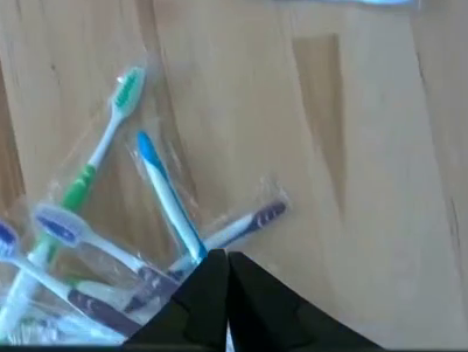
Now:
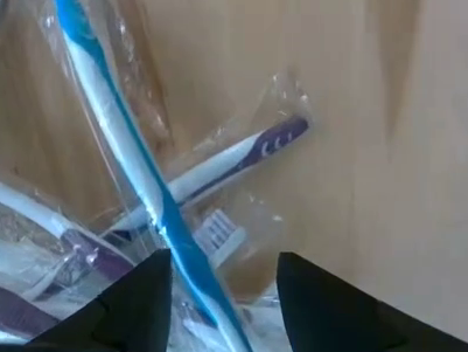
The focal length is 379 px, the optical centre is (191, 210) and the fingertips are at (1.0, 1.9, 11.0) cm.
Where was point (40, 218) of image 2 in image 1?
[126, 259]
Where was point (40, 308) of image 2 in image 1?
[126, 316]
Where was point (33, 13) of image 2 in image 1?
[127, 149]
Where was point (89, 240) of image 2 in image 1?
[156, 273]
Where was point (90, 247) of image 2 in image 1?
[155, 277]
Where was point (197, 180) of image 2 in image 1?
[219, 240]
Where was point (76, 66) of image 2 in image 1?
[151, 176]
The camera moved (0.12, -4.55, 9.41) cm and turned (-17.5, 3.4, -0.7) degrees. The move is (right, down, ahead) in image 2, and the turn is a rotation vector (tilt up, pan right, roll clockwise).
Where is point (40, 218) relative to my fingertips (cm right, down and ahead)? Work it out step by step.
In image 1: (126, 259)
Lens distortion: small
With the camera's turn undone = (126, 259) rotated by (17.5, -3.4, 0.7) degrees = (102, 141)
Shift in y = 141 - 218 = -77 px
Pixels from centre = 141 - 210 = -69 px
Depth = (focal length * move down - pixels from centre * move ahead) / shift = (379 * (-4.55) - (-69) * 9.41) / (-77) = (-1724.45 - (-649.29)) / (-77) = -1075.16 / (-77) = 14.0 cm
Right of the camera = (x - centre x) * depth / focal length = (40 - 191) * 14.0 / 379 = -5.6 cm
Down from the camera = (y - centre y) * depth / focal length = (218 - 210) * 14.0 / 379 = 0.3 cm
Offset = (right, down, depth) - fingertips = (-5.6, 0.3, 14.0) - (1.0, 1.9, 11.0) = (-6.6, -1.6, 3.0) cm
Between the fingers? no
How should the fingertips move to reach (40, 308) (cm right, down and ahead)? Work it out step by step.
In image 1: (126, 316)
Lens distortion: small
With the camera's turn undone = (126, 316) rotated by (17.5, -3.4, 0.7) degrees = (105, 197)
Shift in y = 197 - 308 = -111 px
Pixels from centre = 197 - 210 = -13 px
Depth = (focal length * move down - pixels from centre * move ahead) / shift = (379 * (-4.55) - (-13) * 9.41) / (-111) = (-1724.45 - (-122.33)) / (-111) = -1602.12 / (-111) = 14.4 cm
Right of the camera = (x - centre x) * depth / focal length = (40 - 191) * 14.4 / 379 = -5.7 cm
Down from the camera = (y - centre y) * depth / focal length = (308 - 210) * 14.4 / 379 = 3.7 cm
Offset = (right, down, depth) - fingertips = (-5.7, 3.7, 14.4) - (1.0, 1.9, 11.0) = (-6.7, 1.8, 3.4) cm
Between the fingers? no
